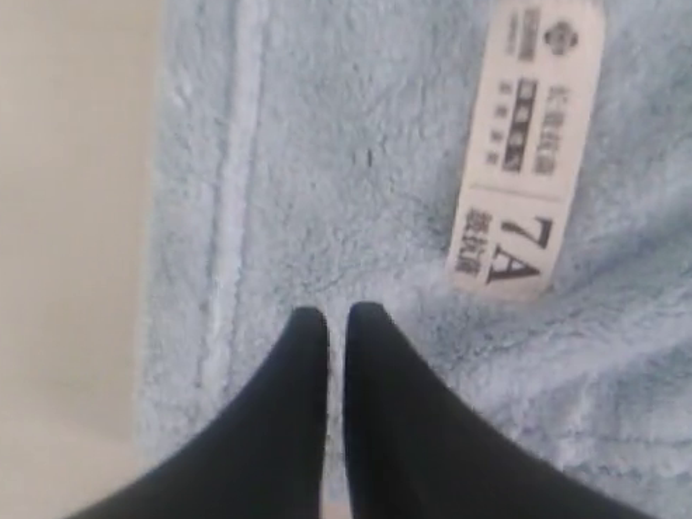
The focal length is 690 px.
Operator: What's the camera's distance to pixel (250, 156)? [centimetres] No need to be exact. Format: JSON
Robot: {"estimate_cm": 16}
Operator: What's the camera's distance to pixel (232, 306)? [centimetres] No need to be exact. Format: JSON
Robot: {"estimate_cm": 17}
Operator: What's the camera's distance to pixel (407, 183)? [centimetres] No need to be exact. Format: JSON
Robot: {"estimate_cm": 15}
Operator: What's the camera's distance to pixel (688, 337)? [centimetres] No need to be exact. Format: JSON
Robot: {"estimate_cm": 15}
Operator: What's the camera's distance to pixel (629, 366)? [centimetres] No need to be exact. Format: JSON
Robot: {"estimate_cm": 16}
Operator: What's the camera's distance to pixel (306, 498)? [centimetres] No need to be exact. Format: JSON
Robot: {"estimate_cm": 6}
